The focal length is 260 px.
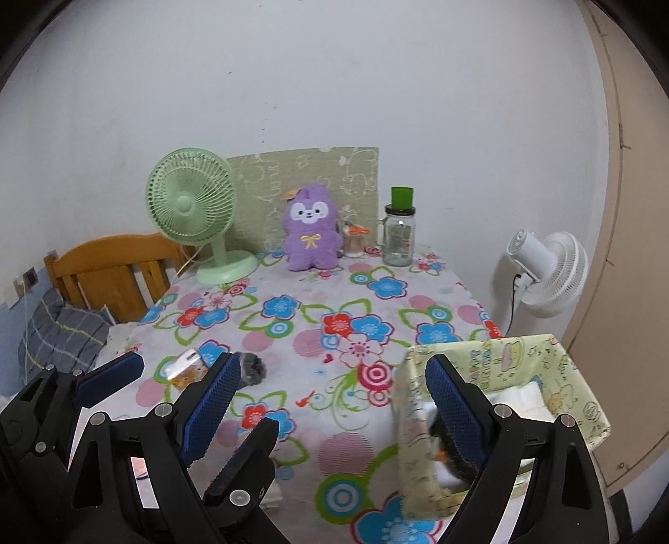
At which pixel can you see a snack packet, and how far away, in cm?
[186, 368], 24.9 cm

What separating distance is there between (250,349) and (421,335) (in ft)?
0.888

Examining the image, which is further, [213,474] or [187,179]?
[187,179]

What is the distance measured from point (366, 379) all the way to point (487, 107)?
786 millimetres

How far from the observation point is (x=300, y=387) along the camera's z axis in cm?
31.5

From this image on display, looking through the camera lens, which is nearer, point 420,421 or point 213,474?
point 420,421

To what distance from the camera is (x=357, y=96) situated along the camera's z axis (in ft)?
1.727

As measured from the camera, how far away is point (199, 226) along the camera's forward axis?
470mm

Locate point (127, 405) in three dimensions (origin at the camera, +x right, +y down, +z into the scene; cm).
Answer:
(-30.2, 17.4, 26.0)

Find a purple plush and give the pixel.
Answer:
[311, 228]

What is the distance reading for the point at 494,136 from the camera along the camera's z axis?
0.556 m

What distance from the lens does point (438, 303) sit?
465mm

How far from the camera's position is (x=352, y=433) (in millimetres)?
253

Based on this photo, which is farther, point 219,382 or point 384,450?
point 384,450

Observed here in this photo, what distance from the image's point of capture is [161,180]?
40.6 centimetres

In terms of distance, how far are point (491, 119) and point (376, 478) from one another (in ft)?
2.842

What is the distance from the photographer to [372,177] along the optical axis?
2.095 feet

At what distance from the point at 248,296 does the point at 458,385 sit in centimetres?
49.0

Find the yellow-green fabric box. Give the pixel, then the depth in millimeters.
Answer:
(480, 364), 234 millimeters

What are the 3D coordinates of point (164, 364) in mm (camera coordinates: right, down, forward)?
(-274, 125, 341)
